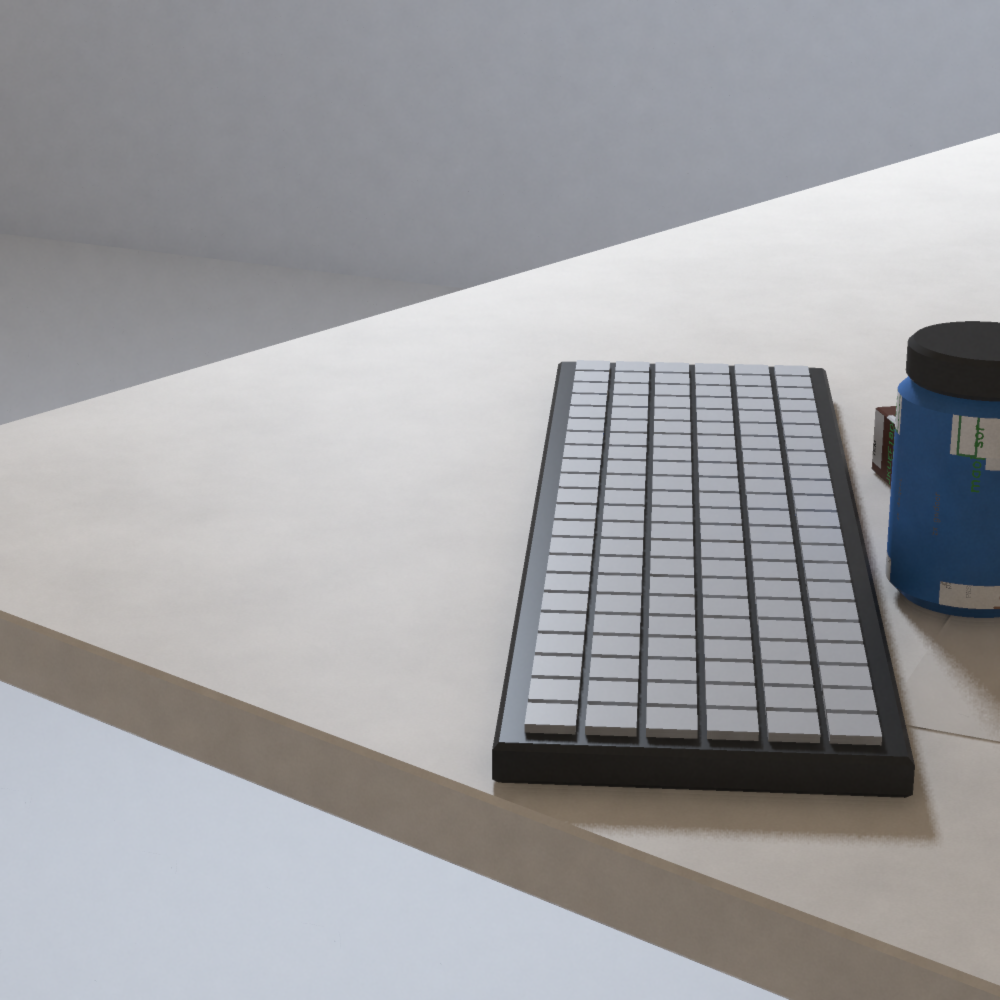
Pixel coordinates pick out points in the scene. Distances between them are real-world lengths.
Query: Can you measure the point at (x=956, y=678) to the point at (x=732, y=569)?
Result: Best guess: 9.6cm.
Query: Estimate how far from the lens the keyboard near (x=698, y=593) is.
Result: 82.8cm or so.
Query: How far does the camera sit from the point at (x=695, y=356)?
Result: It's 117.5cm away.
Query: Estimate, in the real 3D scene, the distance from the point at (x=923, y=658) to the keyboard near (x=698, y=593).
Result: Roughly 8.3cm in a straight line.
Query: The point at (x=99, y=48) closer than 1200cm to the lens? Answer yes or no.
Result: Yes.
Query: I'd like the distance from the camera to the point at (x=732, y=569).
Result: Estimated at 84.3cm.
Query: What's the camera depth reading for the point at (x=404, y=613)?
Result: That's 84.5cm.
